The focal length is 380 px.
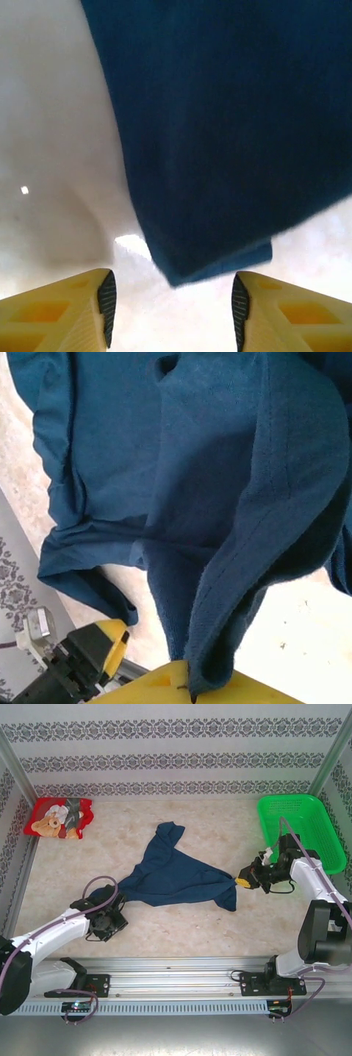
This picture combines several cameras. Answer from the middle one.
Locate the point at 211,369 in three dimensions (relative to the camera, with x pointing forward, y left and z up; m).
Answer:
(0.175, -0.017, 0.073)

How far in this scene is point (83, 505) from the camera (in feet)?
1.382

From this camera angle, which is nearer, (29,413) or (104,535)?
(104,535)

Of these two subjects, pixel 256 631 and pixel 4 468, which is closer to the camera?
pixel 256 631

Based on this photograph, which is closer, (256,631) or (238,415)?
(238,415)

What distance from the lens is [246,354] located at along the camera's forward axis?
0.523 feet

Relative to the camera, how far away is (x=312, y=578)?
22.3 centimetres

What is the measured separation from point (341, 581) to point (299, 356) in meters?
0.106

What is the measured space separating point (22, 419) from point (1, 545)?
419mm

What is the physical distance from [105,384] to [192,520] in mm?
128

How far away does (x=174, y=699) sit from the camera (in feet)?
0.233

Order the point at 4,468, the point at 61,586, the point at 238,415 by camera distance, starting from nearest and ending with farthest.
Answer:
the point at 238,415
the point at 61,586
the point at 4,468

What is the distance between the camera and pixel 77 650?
0.435m

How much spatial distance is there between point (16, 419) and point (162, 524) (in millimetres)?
329

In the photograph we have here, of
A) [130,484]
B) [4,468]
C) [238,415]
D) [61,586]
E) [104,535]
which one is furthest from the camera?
[4,468]

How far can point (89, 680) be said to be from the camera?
16.81 inches

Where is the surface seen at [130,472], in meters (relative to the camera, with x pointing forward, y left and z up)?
(0.327, 0.038, 0.047)

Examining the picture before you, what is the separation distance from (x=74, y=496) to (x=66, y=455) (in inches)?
2.29

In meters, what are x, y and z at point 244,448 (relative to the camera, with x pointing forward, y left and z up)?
(0.202, -0.037, 0.043)

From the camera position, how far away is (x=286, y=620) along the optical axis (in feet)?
0.851

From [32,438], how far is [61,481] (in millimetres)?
140

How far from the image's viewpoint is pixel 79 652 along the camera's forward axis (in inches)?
17.07

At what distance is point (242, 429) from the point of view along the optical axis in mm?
193
